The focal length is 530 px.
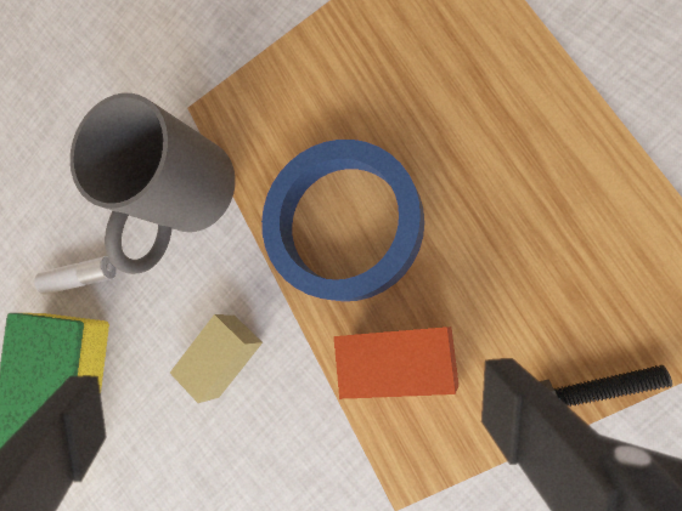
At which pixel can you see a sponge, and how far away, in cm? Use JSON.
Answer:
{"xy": [41, 364], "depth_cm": 36.1}

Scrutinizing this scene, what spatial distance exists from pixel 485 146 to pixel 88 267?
0.292 m

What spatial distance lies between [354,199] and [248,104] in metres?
0.109

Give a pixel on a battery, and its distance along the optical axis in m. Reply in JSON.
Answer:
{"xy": [74, 276], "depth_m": 0.382}

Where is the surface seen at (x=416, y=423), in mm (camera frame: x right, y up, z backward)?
(44, -102, -323)

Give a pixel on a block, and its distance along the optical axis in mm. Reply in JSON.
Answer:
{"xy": [396, 363], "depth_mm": 291}

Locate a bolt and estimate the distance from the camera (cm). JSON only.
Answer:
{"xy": [613, 386], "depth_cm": 28.8}

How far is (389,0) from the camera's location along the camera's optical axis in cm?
36.1

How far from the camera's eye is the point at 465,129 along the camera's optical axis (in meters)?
0.338

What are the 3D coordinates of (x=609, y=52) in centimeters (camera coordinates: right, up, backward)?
(15.4, 11.7, -32.4)

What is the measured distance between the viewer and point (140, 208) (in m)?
0.304

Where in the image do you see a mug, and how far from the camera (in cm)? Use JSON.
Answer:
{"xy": [130, 160], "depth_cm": 35.9}

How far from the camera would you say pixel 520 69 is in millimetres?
334

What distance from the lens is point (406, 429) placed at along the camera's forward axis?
0.324 metres

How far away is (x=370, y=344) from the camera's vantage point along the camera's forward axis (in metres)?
0.296

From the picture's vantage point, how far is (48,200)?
420 mm

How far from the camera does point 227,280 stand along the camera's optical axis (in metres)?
0.368

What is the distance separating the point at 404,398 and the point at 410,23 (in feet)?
0.796
